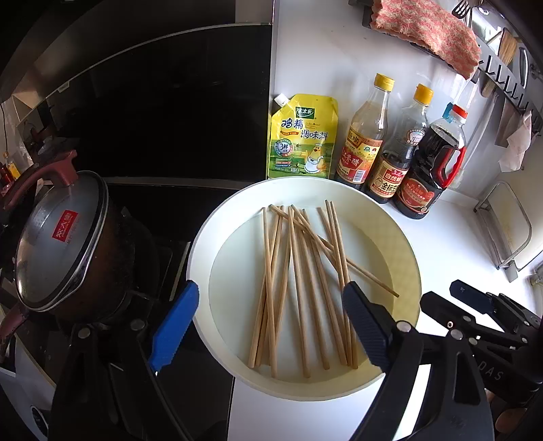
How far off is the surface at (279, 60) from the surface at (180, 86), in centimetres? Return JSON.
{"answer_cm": 17.0}
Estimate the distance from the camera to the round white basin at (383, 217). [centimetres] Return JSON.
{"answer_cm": 27.9}
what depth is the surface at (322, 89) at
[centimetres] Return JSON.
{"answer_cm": 30.4}
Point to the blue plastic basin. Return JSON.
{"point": null}
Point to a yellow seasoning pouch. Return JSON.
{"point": [301, 135]}
